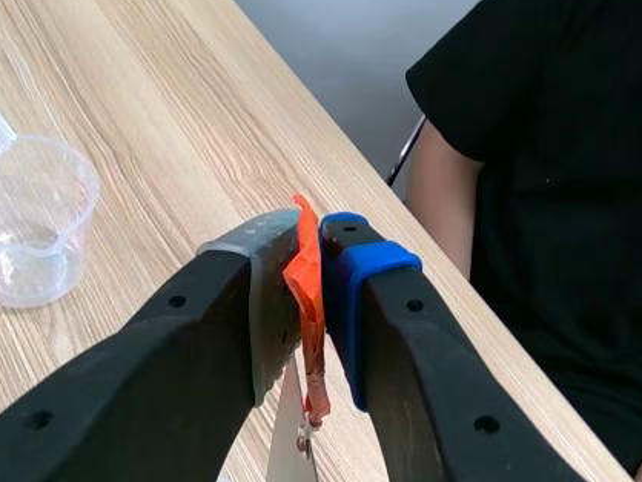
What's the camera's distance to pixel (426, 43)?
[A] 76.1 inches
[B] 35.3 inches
[B] 35.3 inches
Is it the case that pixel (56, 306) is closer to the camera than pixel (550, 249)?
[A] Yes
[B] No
[A] Yes
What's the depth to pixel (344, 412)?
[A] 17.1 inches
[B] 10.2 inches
[A] 17.1 inches
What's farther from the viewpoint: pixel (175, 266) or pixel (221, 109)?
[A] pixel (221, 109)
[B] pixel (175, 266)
[A] pixel (221, 109)
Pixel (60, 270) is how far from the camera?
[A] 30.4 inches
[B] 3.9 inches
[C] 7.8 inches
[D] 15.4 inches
[D] 15.4 inches
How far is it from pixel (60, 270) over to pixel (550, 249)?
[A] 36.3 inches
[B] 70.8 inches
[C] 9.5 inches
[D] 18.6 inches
[D] 18.6 inches
